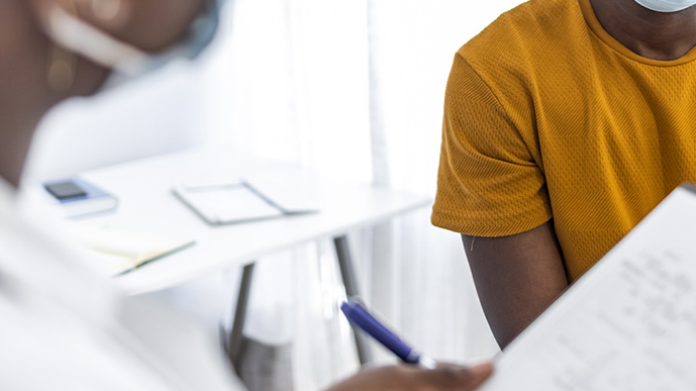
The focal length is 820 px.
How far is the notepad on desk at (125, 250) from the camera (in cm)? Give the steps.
Edge pixels: (71, 229), (194, 243)
Physical size parallel to the image plane: about 22.4 cm
Size in the image = sqrt((194 - 71)^2 + (243 - 229)^2) = 124 px
Depth = focal length * physical size / size in the image = 820 * 22.4 / 124 = 148.1 cm
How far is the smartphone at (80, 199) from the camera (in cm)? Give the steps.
Edge pixels: (43, 185), (118, 204)
Physical size parallel to the image plane: about 16.4 cm
Size in the image = sqrt((118 - 43)^2 + (204 - 185)^2) = 77 px
Depth = focal length * physical size / size in the image = 820 * 16.4 / 77 = 174.6 cm
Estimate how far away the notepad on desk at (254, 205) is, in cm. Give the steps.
Edge pixels: (172, 189), (317, 210)
Physical size parallel to the image plane: about 31.2 cm
Size in the image = sqrt((317 - 172)^2 + (210 - 189)^2) = 147 px
Depth = focal length * physical size / size in the image = 820 * 31.2 / 147 = 174.0 cm
